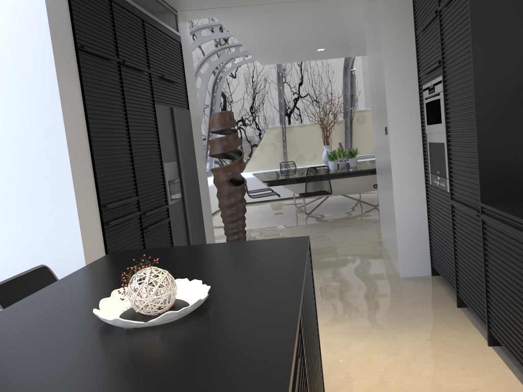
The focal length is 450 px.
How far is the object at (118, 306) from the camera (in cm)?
134.3
